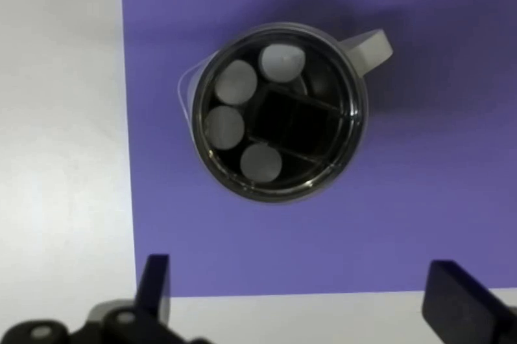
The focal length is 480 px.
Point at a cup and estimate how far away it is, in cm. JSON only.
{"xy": [273, 96], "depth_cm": 23.2}
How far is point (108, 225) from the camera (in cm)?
34.3
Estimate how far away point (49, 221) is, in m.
0.339
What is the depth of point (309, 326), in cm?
37.7
